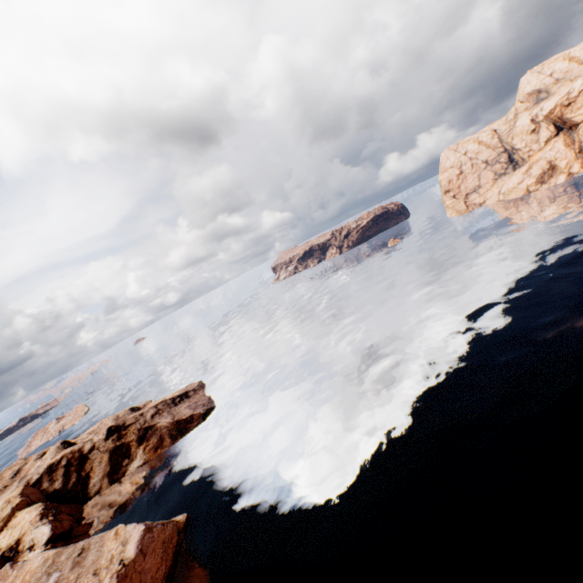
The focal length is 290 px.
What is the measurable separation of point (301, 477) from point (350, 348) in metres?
30.6

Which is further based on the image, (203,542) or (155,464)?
(155,464)

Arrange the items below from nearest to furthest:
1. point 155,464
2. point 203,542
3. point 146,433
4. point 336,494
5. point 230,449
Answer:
point 336,494, point 203,542, point 230,449, point 155,464, point 146,433

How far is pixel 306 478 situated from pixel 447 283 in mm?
54402

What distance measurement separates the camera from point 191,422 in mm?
65000

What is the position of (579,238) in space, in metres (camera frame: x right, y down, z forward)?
(58.60, -10.83, 59.25)

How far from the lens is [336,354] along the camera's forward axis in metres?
64.1

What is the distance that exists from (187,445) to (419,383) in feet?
153

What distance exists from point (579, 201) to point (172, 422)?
376ft

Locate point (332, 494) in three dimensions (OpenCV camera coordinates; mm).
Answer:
(4772, 23336, 33562)

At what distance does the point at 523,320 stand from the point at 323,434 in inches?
1389

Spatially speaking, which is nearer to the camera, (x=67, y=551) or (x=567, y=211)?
(x=67, y=551)

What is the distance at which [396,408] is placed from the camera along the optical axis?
40.9 m

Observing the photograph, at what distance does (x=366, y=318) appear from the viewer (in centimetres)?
7406

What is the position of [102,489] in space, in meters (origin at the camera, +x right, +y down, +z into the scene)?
(-38.38, 40.23, 59.19)

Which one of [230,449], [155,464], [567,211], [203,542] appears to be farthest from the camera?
[567,211]

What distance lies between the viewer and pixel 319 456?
39719 millimetres

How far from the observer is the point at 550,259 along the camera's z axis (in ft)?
188

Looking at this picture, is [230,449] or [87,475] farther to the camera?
[87,475]

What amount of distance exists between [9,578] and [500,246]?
106 meters

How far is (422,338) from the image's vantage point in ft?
176

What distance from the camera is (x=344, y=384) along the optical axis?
5219 cm

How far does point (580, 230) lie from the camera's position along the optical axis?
61.8 m
